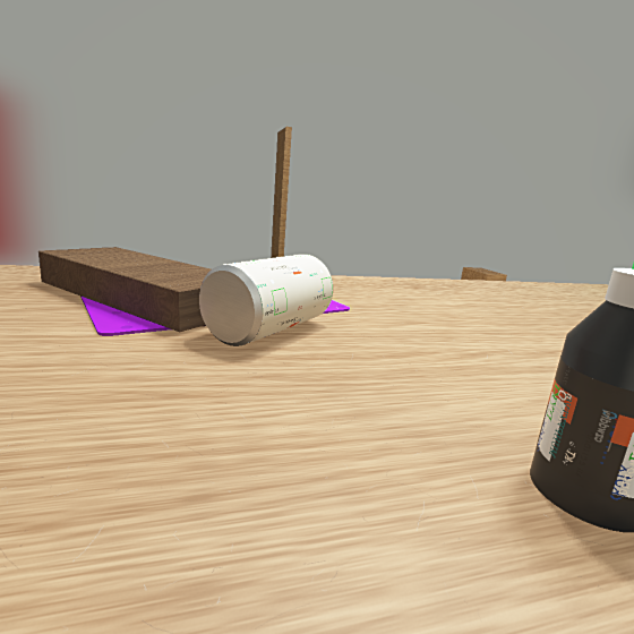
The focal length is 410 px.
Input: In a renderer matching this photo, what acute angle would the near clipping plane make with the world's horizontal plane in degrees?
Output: 74
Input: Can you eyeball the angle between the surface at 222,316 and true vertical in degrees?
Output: 0
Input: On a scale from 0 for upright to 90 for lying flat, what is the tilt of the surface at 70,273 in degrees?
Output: 0
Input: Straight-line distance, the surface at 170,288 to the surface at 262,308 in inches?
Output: 4
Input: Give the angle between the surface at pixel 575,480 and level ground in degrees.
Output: 89
